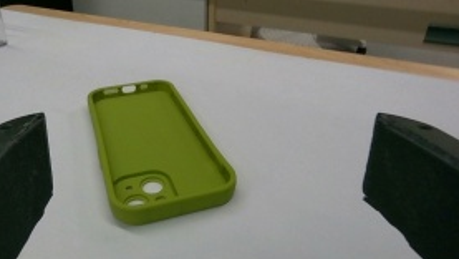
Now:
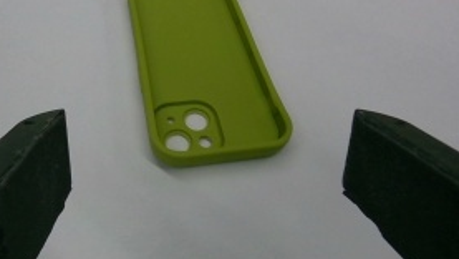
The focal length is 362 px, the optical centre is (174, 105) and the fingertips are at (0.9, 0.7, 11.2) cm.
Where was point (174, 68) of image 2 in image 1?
[131, 150]
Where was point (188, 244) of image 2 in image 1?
out of view
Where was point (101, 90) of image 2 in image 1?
[66, 175]
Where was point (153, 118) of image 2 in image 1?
[112, 187]
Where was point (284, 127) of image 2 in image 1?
[229, 175]
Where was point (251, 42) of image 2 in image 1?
[196, 124]
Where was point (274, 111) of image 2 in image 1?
[221, 168]
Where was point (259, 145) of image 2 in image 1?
[208, 191]
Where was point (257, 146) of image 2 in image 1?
[207, 192]
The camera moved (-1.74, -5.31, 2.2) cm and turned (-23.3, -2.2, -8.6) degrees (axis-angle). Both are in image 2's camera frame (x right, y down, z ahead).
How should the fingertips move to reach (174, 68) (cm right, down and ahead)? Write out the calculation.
Same point in image 1: (131, 150)
Lens distortion: small
Without the rotation = (131, 150) rotated by (23.3, 2.2, 8.6) degrees = (149, -6)
Shift in y = -6 - 68 = -74 px
Pixels from centre = -6 - 105 = -111 px
Depth = (focal length * move down - pixels from centre * move ahead) / shift = (362 * (-5.31) - (-111) * 2.2) / (-74) = (-1922.22 - (-244.2)) / (-74) = -1678.02 / (-74) = 22.7 cm
Right of the camera = (x - centre x) * depth / focal length = (174 - 174) * 22.7 / 362 = 0.0 cm
Down from the camera = (y - centre y) * depth / focal length = (68 - 105) * 22.7 / 362 = -2.3 cm
Offset = (right, down, depth) - fingertips = (0.0, -2.3, 22.7) - (0.9, 0.7, 11.2) = (-0.9, -3.0, 11.5) cm
If I closed now, would that point be between the fingertips? no
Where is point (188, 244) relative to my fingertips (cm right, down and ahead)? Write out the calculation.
Same point in image 1: out of view, so can't triangulate
Depth by eye ~ 16.3 cm
Right of the camera = (x - centre x) * depth / focal length = (188 - 174) * 16.3 / 362 = 0.6 cm
Down from the camera = (y - centre y) * depth / focal length = (244 - 105) * 16.3 / 362 = 6.3 cm
Offset = (right, down, depth) - fingertips = (0.6, 6.3, 16.3) - (0.9, 0.7, 11.2) = (-0.3, 5.6, 5.1) cm
If I closed now, would that point be between the fingertips? no
